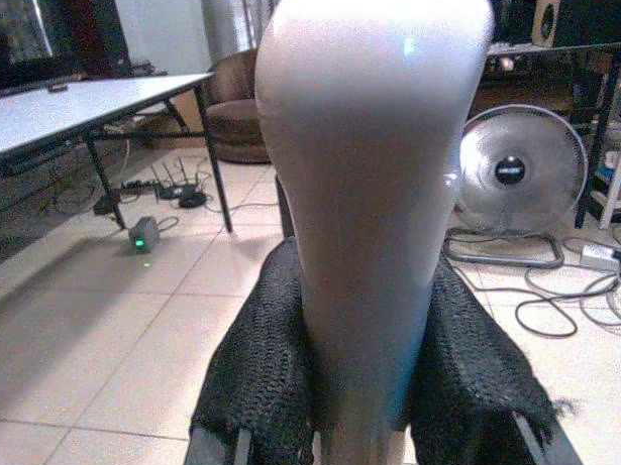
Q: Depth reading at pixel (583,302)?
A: 1156 millimeters.
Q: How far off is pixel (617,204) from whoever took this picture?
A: 1429 millimeters.
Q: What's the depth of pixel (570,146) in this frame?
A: 1231 millimeters.
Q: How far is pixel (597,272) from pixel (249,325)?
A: 1506 millimeters.
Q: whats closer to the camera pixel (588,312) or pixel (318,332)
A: Pixel (318,332).
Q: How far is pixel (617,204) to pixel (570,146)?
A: 390 millimeters.
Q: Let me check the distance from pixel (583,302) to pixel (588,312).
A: 46 millimeters.
